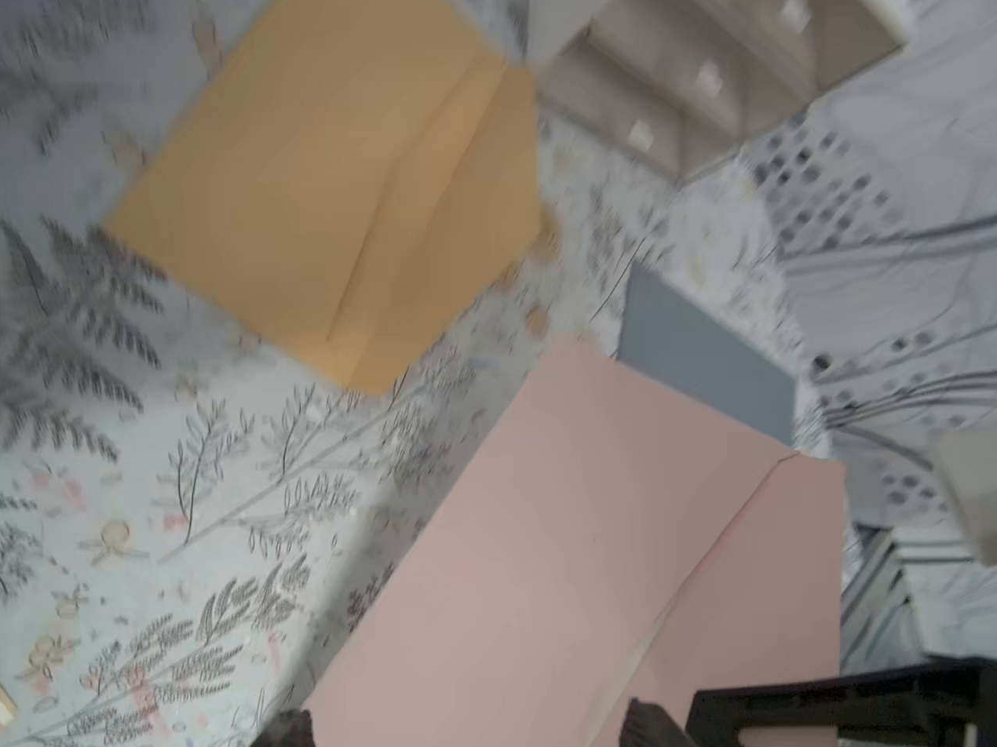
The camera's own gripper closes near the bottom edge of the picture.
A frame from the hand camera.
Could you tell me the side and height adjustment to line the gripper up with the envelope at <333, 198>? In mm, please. 61 millimetres to the left and 65 millimetres up in the gripper frame.
